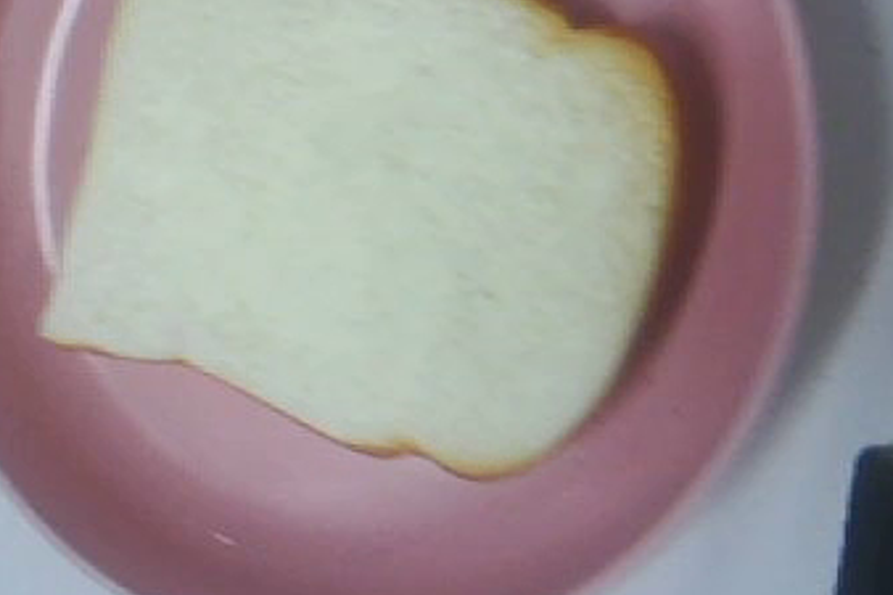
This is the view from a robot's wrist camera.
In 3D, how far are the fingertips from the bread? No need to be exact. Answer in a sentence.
The gap from the gripper tips to the bread is around 152 mm.
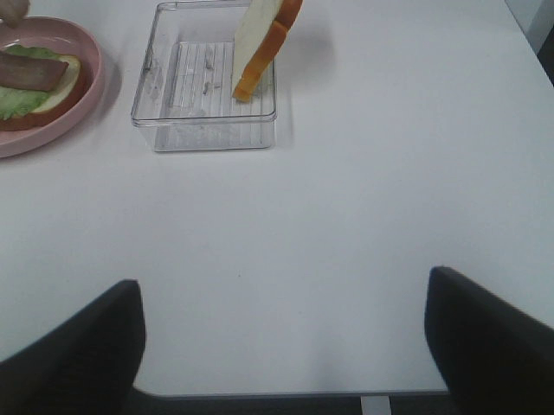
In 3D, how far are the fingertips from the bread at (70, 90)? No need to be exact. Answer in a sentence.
The gap from the gripper tips to the bread at (70, 90) is around 416 mm.
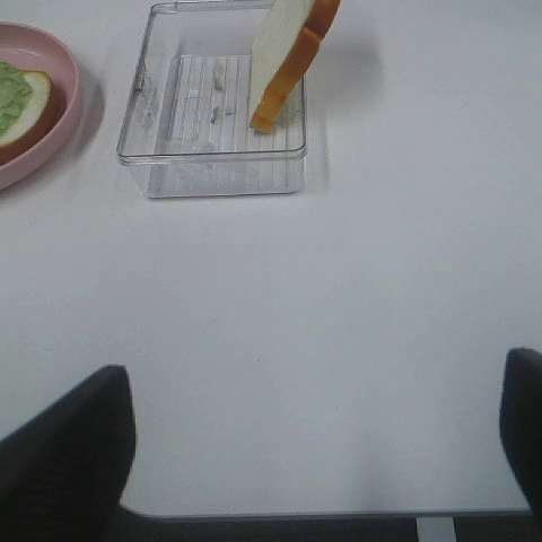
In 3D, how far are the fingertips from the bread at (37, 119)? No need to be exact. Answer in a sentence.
The gap from the gripper tips to the bread at (37, 119) is around 415 mm.
